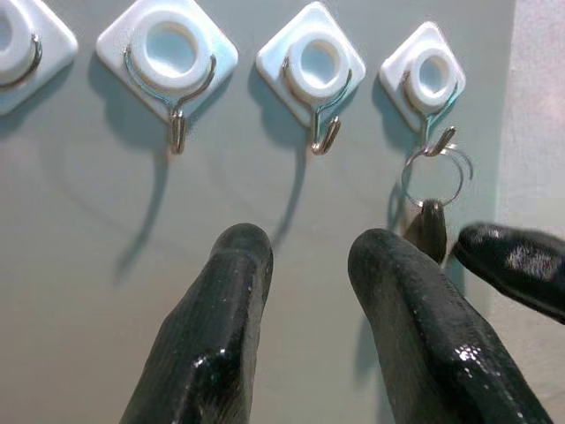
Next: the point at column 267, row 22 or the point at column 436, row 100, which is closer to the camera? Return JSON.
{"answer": "point at column 267, row 22"}
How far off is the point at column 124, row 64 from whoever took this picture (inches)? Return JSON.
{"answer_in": 5.3}
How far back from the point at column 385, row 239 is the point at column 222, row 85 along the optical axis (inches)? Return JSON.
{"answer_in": 2.4}
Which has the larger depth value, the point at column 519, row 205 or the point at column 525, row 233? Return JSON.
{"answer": "point at column 519, row 205"}
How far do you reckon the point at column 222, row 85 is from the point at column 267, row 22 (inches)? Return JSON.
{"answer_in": 1.3}
